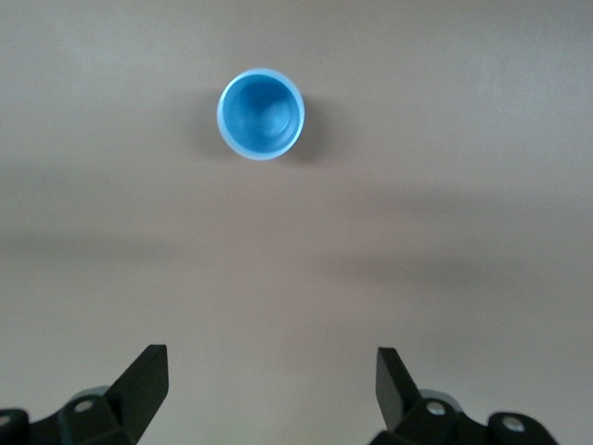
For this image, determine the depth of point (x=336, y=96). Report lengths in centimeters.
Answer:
41.8
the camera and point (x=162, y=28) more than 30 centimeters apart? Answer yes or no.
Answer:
yes
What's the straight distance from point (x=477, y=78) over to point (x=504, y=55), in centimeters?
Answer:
3.7
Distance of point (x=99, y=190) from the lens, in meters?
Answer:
0.448
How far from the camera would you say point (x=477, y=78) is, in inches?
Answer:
16.3
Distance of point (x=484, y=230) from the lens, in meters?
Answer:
0.467
